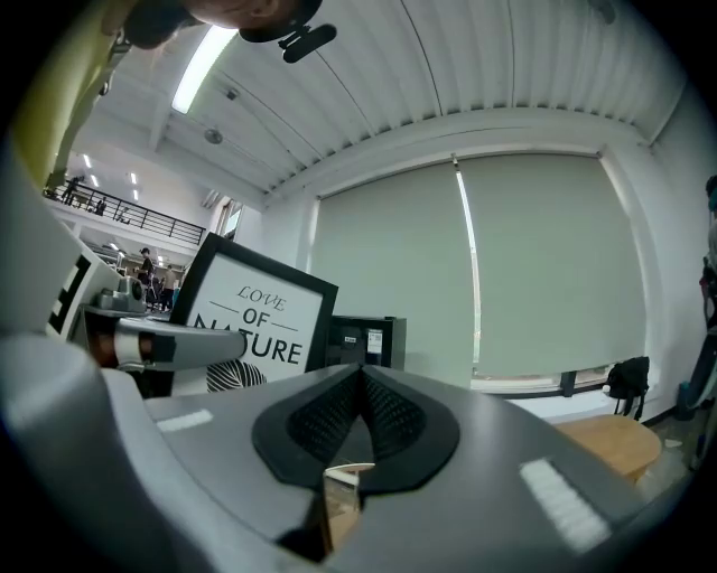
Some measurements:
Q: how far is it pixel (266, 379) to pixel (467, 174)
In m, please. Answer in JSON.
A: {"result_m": 1.91}
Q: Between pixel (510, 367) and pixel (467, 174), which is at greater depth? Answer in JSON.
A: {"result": "pixel (467, 174)"}
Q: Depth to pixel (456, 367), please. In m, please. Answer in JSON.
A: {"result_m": 1.10}
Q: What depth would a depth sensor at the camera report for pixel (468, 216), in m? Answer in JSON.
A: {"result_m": 1.23}
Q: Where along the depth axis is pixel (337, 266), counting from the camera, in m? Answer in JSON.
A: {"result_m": 1.80}
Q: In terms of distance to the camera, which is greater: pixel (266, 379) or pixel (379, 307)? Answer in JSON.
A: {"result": "pixel (379, 307)"}
